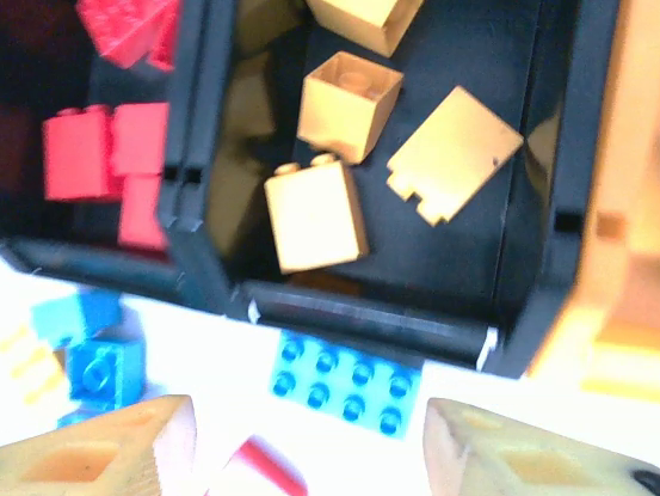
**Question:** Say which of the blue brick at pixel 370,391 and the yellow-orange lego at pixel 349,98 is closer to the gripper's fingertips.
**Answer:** blue brick

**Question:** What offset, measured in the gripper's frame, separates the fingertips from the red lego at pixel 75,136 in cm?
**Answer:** 11.1 to the left, 2.1 up, 15.2 forward

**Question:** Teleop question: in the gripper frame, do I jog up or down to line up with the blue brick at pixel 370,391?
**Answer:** down

